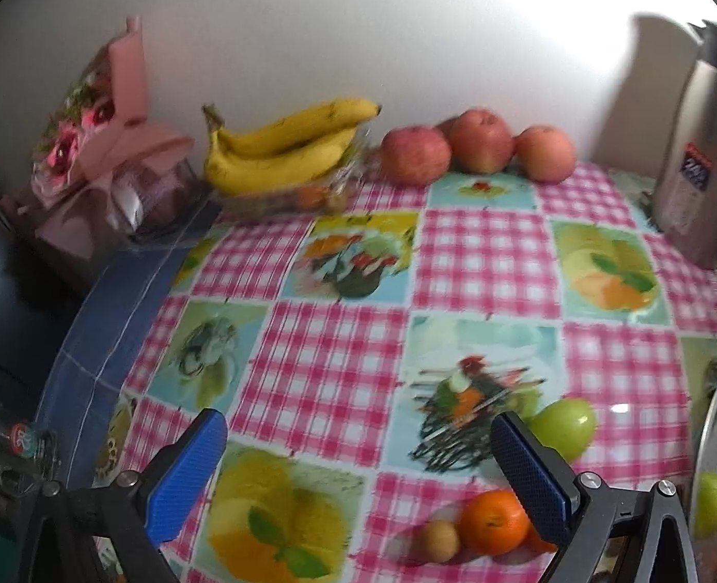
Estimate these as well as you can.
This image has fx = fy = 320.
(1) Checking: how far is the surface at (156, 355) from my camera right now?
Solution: It's about 291 mm away.
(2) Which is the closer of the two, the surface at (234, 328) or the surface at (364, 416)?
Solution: The surface at (364, 416), it seems.
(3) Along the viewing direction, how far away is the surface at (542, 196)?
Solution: 296 mm.
